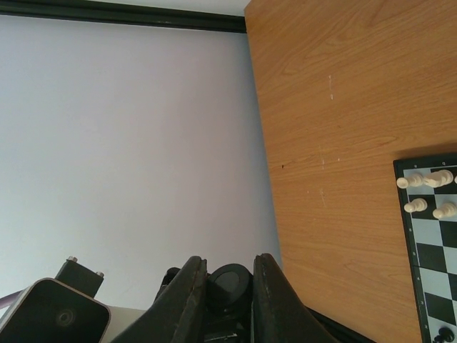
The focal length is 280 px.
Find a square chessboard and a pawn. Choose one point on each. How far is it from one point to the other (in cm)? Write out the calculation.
Square chessboard: pixel (430, 236), depth: about 34.2 cm
Pawn: pixel (418, 205), depth: about 34.2 cm
Difference across the image: about 4.1 cm
Depth difference = 34.2 - 34.2 = 0.0 cm
Straight-line distance = sqrt(difference across the image^2 + depth difference^2) = sqrt(4.1^2 + 0.0^2) = 4.1 cm
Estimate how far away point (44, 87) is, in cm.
53.3
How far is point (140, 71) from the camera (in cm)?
61.1
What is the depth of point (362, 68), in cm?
41.2
